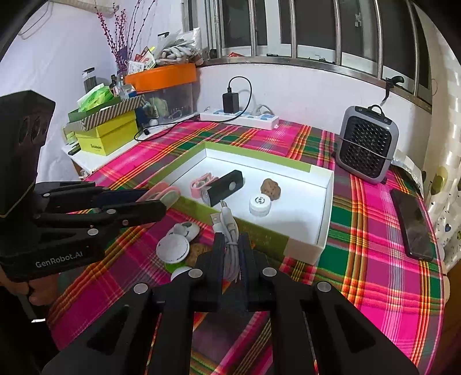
Question: Would the white cap at x=260, y=203 be too wide to fit between fingers spread 40 millimetres apart?
A. Yes
B. No
Answer: B

Question: Moving the grey fan heater horizontally to reach the white cap at x=260, y=203: right or left?
A. left
B. right
Answer: A

Question: camera frame: the location of the pink clip at x=196, y=184 relative to the grey fan heater at x=367, y=142, as left/right, up/down, forward/back distances?
A. left by 300 millimetres, down by 78 millimetres and forward by 22 millimetres
B. left by 300 millimetres, up by 78 millimetres and forward by 22 millimetres
C. right by 300 millimetres, down by 78 millimetres and forward by 22 millimetres
D. right by 300 millimetres, up by 78 millimetres and forward by 22 millimetres
Answer: A

Question: relative to the walnut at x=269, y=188, is the pink clip left or right in the picture?
A. right
B. left
Answer: B

Question: Picture-wise, does getting the white cap at x=260, y=203 to the grey fan heater require moving it down or up?
A. up
B. down
Answer: A

